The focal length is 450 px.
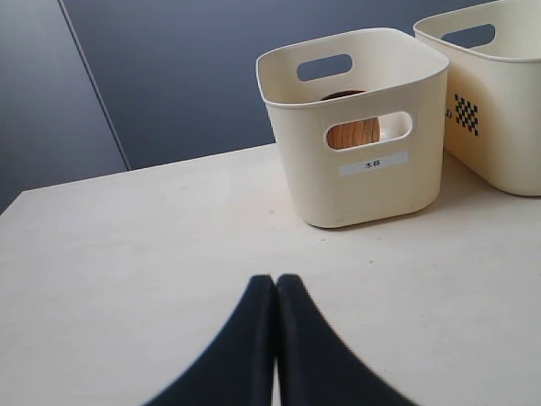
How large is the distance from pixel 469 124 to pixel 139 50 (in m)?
0.769

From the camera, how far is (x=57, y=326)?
450 millimetres

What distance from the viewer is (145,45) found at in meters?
1.013

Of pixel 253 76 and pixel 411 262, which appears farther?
pixel 253 76

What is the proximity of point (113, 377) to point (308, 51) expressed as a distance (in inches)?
18.08

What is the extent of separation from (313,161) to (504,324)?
21.4cm

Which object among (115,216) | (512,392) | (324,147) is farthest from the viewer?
(115,216)

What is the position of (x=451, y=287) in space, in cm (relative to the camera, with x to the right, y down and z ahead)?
(15.5, 7.2, 39.4)

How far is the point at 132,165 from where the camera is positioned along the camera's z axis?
1.149 m

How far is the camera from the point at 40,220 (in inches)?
25.74

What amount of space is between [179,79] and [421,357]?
87.7cm

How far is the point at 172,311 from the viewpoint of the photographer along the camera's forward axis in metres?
0.435

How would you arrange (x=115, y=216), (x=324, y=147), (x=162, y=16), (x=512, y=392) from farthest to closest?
(x=162, y=16) > (x=115, y=216) > (x=324, y=147) > (x=512, y=392)

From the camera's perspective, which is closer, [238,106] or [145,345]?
[145,345]

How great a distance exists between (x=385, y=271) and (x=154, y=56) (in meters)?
0.805

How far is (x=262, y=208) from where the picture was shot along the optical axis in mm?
568

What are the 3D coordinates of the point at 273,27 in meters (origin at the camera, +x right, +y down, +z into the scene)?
(0.006, -0.389, 0.991)

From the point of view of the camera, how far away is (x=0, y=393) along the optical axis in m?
0.389

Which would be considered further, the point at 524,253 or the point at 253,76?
the point at 253,76

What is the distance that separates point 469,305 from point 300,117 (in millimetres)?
216

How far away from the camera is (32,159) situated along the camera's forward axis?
107.7 centimetres

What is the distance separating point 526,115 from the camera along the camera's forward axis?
436 millimetres

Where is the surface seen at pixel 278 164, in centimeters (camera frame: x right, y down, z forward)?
(1.2, -5.6, 66.4)
